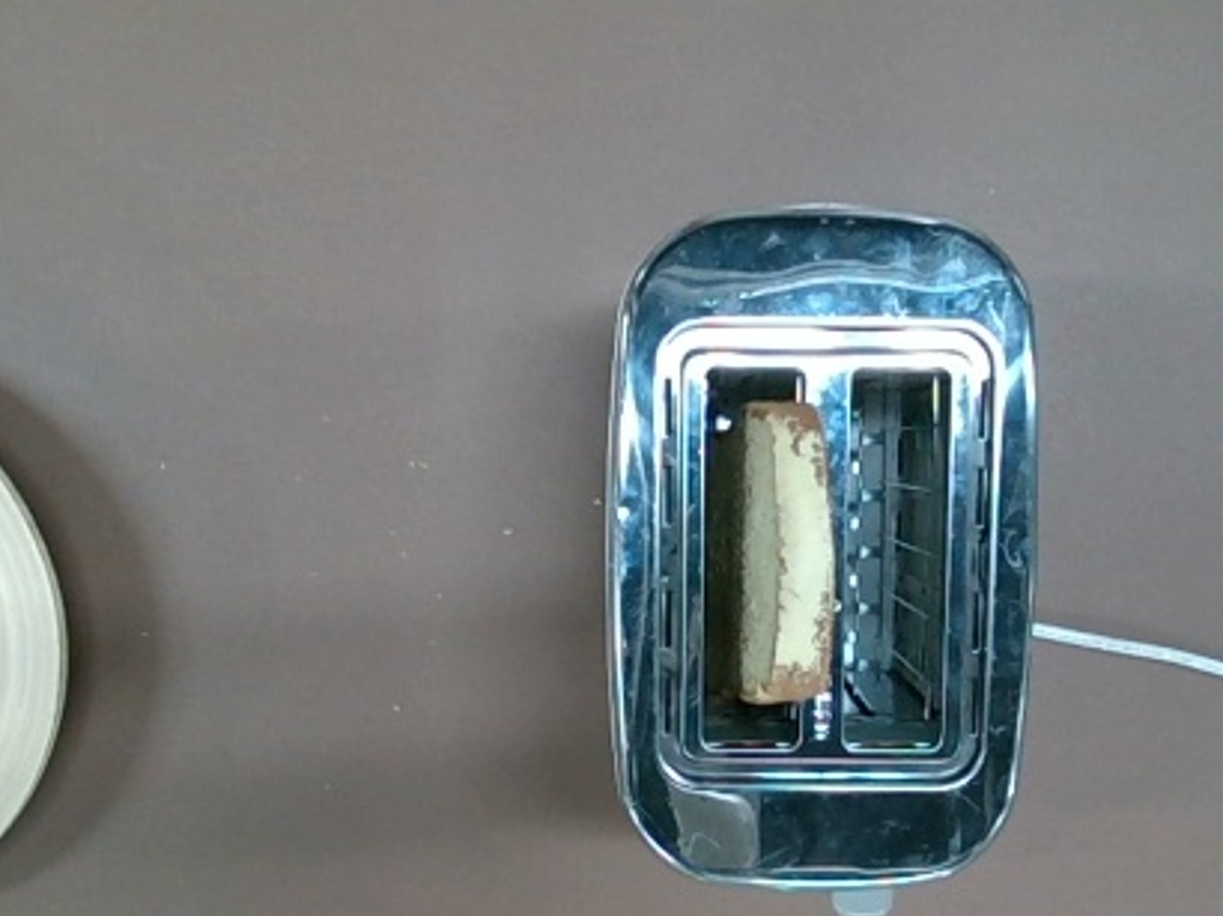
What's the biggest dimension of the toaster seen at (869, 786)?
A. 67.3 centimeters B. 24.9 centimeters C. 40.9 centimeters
B
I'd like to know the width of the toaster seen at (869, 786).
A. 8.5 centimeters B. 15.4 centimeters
B
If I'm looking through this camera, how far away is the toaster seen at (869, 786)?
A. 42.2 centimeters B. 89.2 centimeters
A
